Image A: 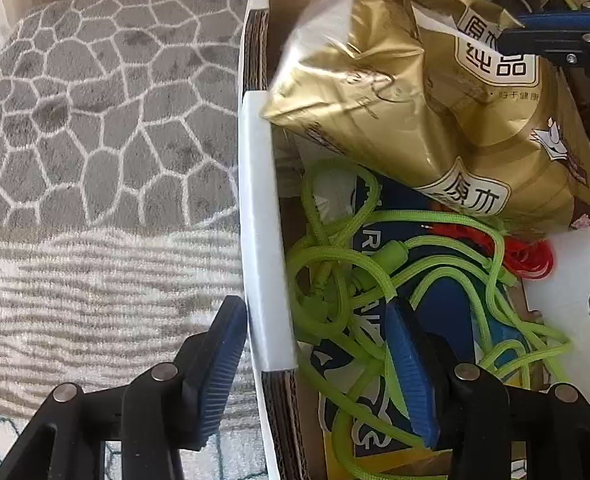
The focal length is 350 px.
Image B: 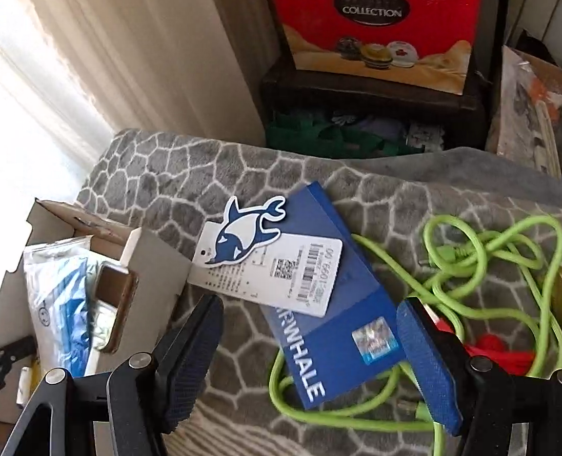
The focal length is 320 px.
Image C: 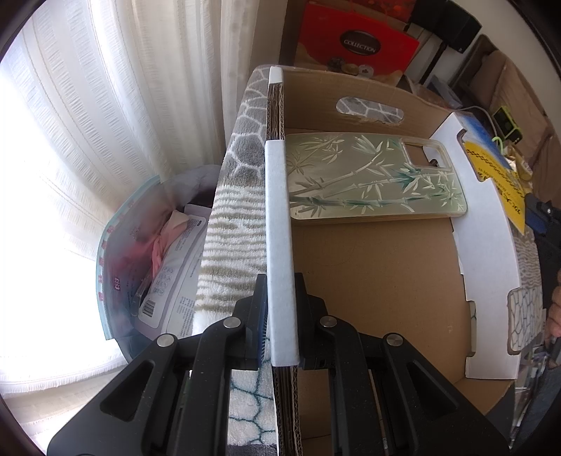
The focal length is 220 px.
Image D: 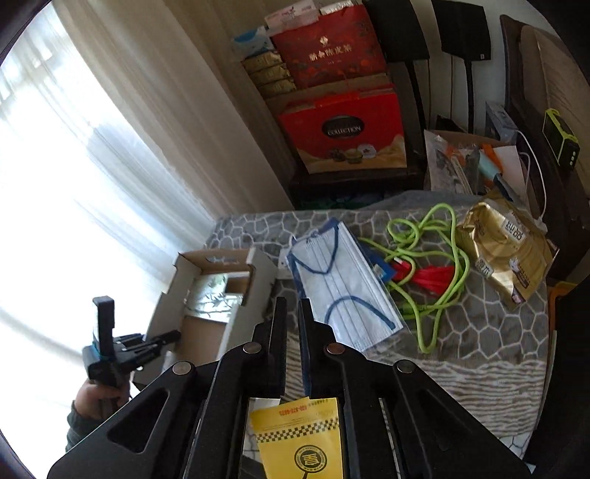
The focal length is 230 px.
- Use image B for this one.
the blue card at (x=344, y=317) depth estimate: 170 mm.
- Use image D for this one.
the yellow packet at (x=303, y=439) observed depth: 184 mm.
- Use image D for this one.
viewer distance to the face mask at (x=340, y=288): 258 mm.
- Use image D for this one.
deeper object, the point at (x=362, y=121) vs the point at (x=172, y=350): The point at (x=362, y=121).
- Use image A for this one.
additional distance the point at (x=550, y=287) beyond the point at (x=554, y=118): 56 mm.
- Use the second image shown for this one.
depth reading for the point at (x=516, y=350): 146 mm.
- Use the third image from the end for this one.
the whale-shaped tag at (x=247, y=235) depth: 225 mm.
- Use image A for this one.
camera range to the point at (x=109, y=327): 136 mm.
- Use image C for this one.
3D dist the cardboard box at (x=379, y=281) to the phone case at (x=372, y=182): 69 mm.
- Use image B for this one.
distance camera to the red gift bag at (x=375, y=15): 383 mm.
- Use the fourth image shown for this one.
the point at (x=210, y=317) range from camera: 314 mm.
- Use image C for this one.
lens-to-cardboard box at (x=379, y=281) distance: 136 mm.
